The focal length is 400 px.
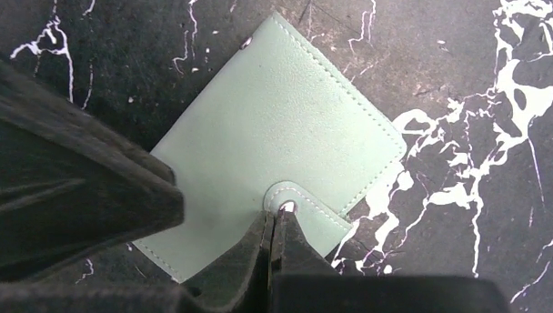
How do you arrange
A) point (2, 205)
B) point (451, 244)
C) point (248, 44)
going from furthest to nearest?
point (451, 244)
point (248, 44)
point (2, 205)

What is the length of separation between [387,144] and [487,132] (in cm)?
4.5

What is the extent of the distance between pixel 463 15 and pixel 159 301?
16.6 cm

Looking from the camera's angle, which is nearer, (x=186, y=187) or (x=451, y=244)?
(x=186, y=187)

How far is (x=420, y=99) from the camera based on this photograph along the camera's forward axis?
0.16 metres

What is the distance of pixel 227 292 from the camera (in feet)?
0.24

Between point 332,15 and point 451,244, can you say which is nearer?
point 332,15

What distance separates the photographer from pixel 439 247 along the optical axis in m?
0.18

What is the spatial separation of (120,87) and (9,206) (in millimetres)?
76

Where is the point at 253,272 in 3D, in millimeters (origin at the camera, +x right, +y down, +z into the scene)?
(-5, 25, 84)

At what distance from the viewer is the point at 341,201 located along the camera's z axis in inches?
6.55

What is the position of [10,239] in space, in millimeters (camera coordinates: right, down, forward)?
(-69, 22, 103)

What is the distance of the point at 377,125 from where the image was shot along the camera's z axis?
16.3cm

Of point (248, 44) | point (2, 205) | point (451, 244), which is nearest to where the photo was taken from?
point (2, 205)

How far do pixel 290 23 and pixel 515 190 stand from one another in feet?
0.41

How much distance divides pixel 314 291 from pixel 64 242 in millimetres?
102

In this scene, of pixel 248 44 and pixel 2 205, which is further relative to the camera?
pixel 248 44

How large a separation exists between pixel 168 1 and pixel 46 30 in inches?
1.95

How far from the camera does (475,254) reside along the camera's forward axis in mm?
179

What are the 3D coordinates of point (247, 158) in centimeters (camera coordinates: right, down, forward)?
(-1.1, 0.1, 15.4)

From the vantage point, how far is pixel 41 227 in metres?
0.11

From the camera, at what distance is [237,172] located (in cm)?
15.5

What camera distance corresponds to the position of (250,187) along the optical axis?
156mm
